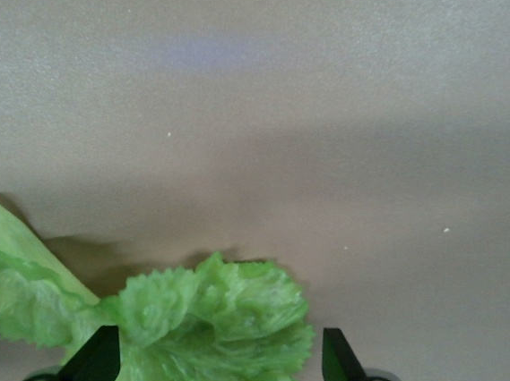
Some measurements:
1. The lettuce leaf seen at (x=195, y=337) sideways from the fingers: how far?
Left 1.2 cm.
